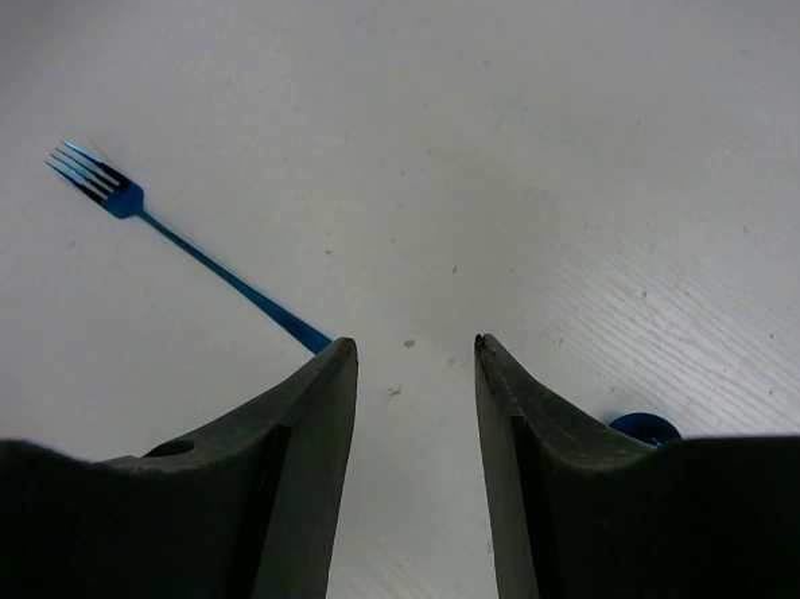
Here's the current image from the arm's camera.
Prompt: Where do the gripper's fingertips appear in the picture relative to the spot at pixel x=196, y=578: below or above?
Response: above

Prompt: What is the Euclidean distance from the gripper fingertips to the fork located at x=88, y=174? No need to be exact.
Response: ~28 centimeters

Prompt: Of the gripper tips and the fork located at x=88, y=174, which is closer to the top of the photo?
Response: the fork located at x=88, y=174

